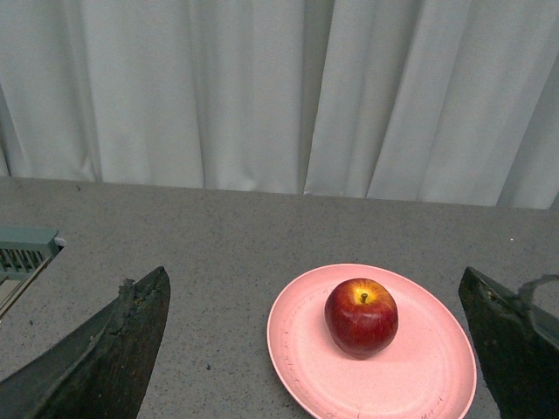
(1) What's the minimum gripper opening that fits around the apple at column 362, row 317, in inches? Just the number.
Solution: 3.0
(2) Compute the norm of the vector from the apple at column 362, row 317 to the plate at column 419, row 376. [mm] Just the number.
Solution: 99
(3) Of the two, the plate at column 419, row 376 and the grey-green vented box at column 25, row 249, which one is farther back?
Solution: grey-green vented box
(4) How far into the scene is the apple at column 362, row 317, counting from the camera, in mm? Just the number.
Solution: 353
